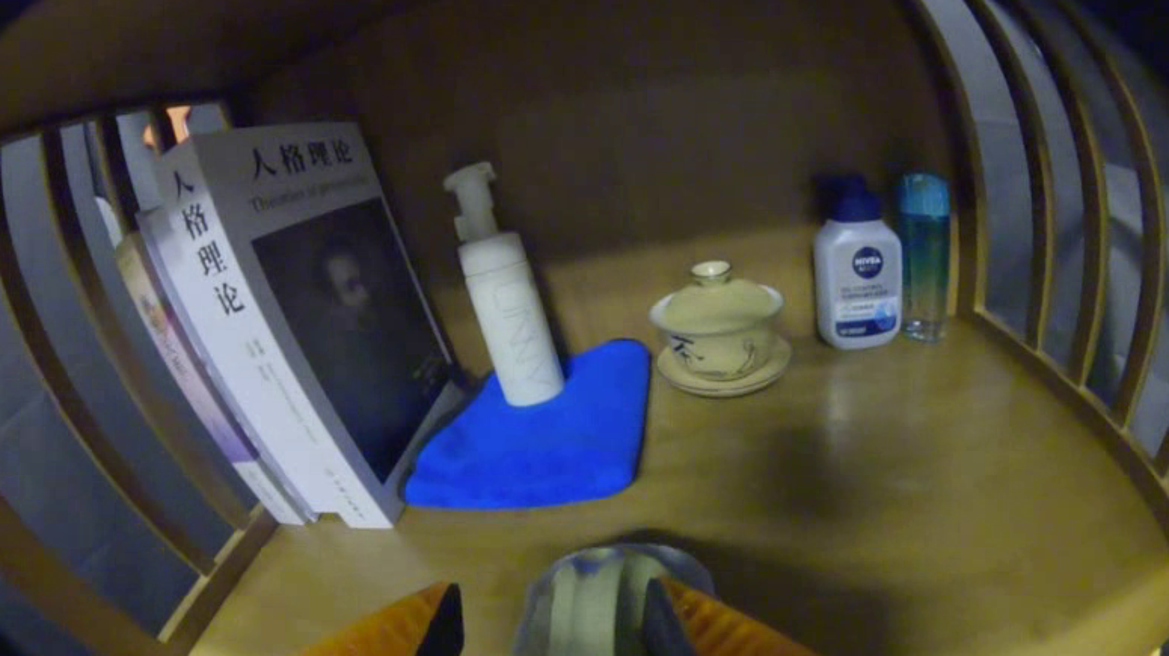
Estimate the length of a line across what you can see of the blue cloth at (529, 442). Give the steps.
Real span ≈ 14.6 cm
Edges: (408, 480), (644, 407)
Apparent span = √((644 - 408)² + (480 - 407)²) = 247 px
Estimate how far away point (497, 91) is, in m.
0.26
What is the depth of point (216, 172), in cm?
15.8
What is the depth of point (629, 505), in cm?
23.3
